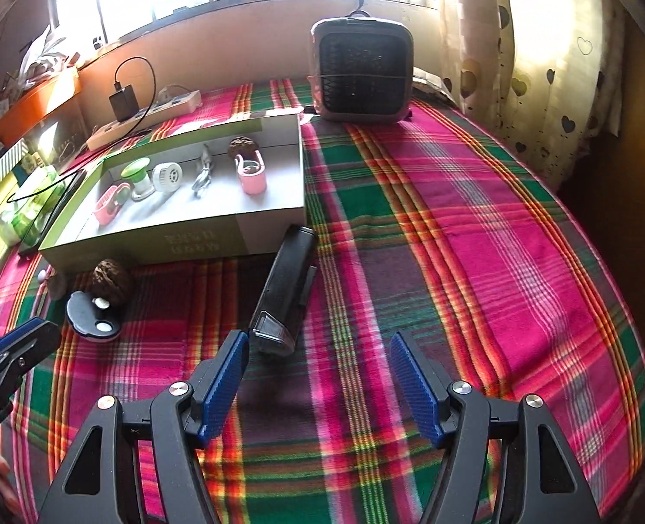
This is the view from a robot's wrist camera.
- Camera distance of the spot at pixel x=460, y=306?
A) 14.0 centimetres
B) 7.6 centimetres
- A) 14.0 centimetres
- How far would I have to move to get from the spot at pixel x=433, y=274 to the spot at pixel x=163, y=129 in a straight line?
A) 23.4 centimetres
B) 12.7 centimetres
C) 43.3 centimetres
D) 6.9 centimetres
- C) 43.3 centimetres
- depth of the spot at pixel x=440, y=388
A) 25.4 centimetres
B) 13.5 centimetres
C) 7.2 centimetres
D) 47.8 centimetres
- C) 7.2 centimetres
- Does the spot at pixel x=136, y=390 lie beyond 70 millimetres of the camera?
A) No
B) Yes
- B) Yes
